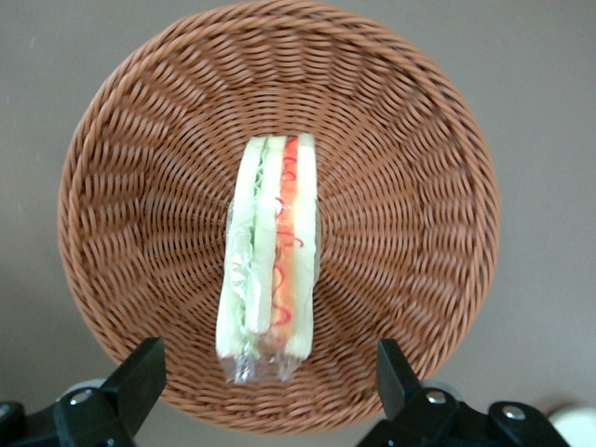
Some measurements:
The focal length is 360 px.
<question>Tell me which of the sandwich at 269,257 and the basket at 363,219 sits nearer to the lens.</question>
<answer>The sandwich</answer>
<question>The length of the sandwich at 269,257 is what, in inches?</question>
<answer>5.5 inches</answer>
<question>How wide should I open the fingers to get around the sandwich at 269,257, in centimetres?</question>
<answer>5.0 centimetres</answer>
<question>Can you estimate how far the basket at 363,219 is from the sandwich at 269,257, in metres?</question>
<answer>0.116 metres</answer>
